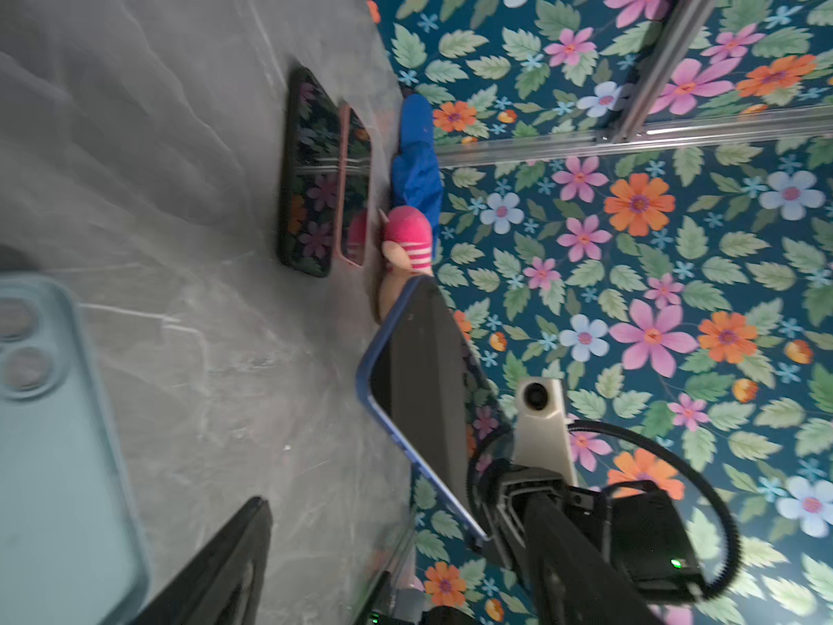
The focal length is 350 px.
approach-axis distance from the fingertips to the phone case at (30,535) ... 21 mm
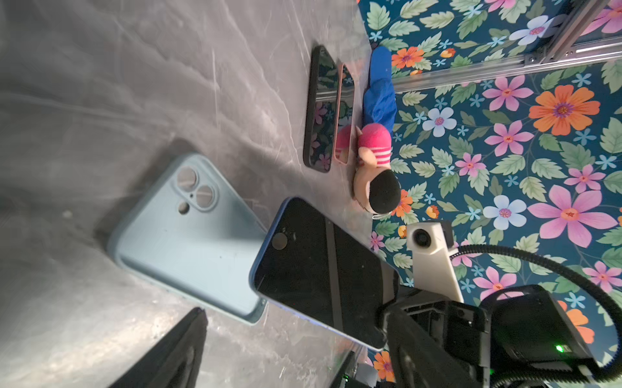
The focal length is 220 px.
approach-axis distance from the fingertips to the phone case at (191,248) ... 60 mm
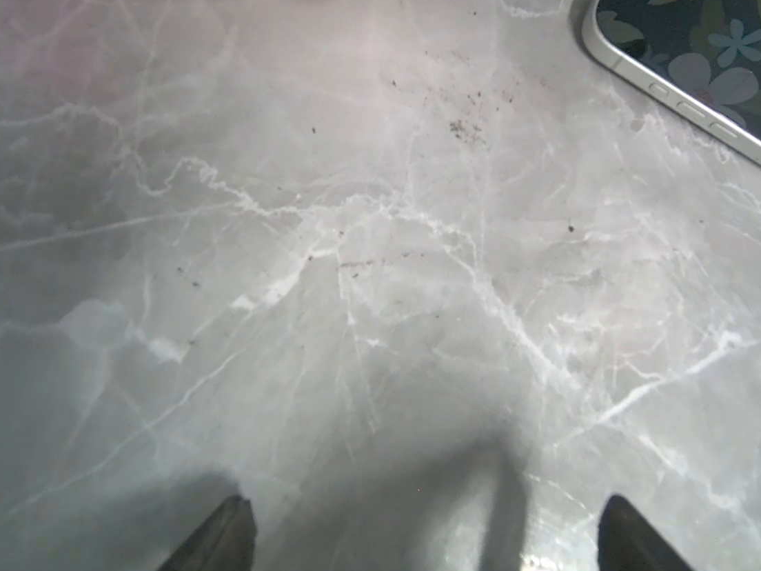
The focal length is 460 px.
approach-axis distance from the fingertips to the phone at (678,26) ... 128 mm
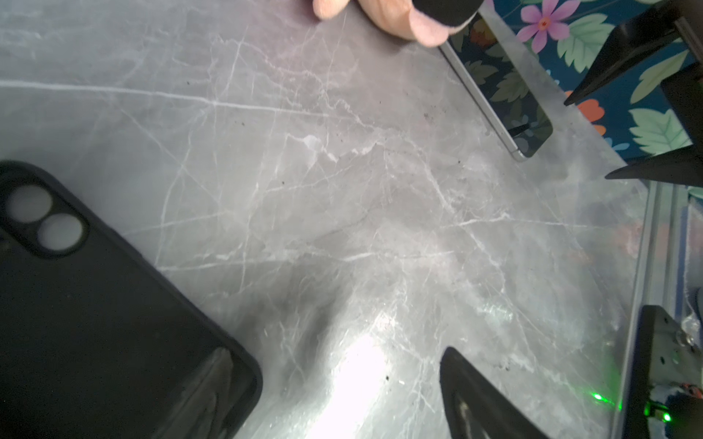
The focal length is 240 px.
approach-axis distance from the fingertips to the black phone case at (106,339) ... 17 mm
